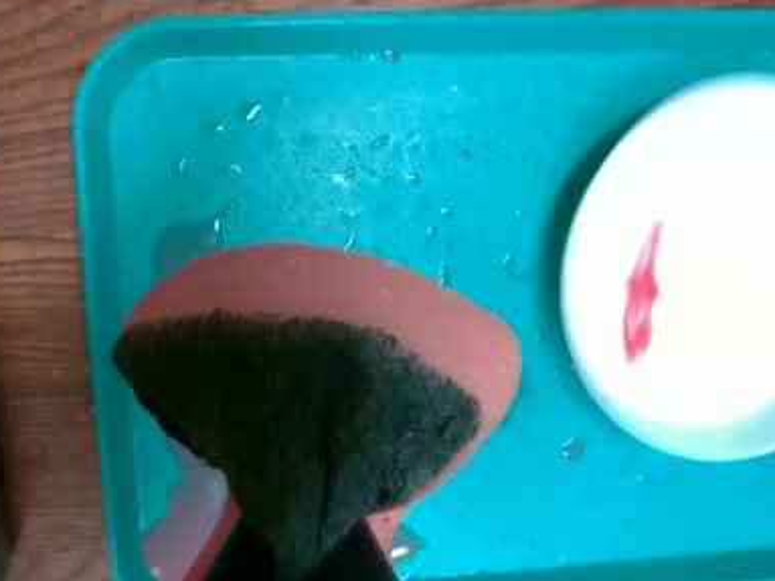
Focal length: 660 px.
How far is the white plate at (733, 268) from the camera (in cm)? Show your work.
True span ~ 19.9 cm
Edge pixels: (734, 73), (734, 460)
Apparent span = 460 - 73 = 387 px
Distance from the camera = focal length * true span / apparent span = 660 * 19.9 / 387 = 33.9 cm
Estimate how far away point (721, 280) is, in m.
0.341
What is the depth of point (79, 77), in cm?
30.5
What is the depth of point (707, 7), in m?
0.328
